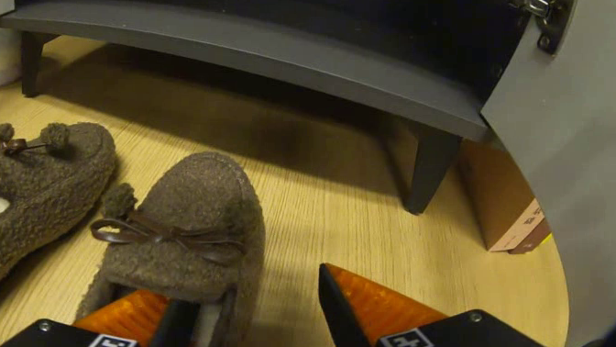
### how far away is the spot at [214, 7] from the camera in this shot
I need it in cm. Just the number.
22.8

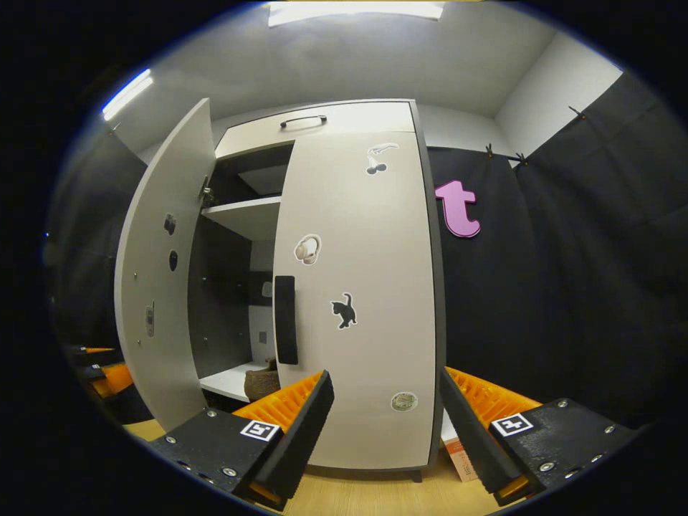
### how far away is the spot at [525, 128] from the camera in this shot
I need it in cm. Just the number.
101.2

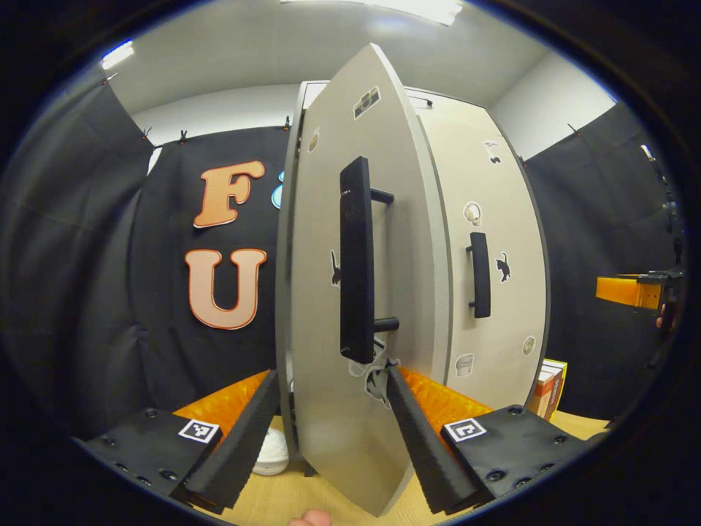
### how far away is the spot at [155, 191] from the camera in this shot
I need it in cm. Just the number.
64.9

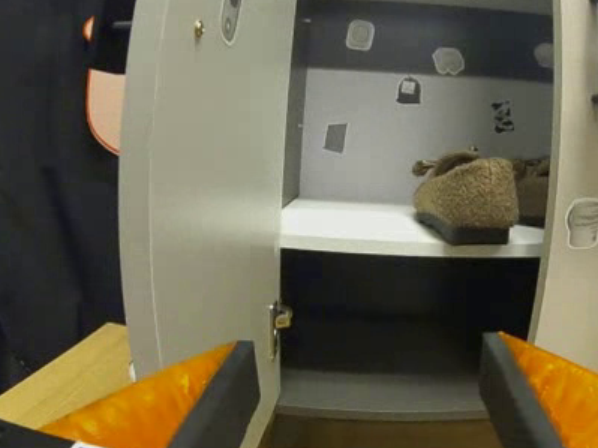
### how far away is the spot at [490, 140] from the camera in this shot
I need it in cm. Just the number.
65.4

